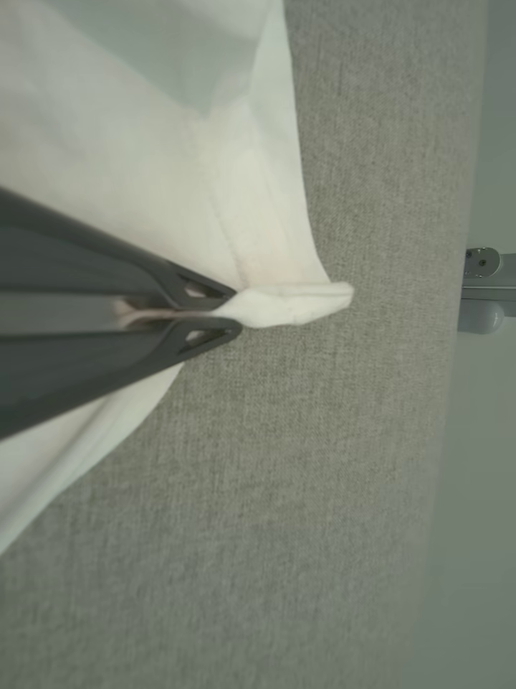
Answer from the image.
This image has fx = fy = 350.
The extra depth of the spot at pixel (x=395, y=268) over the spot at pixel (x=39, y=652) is 3 centimeters.
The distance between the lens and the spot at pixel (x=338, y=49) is 9 centimeters.
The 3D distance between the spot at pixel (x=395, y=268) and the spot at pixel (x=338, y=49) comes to 7 centimeters.
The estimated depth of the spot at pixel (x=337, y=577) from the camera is 12 centimeters.
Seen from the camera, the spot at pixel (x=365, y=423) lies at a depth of 12 centimeters.
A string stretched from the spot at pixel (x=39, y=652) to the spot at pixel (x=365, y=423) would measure 10 centimeters.
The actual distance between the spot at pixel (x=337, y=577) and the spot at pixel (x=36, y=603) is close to 9 centimeters.
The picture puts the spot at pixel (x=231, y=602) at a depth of 10 centimeters.
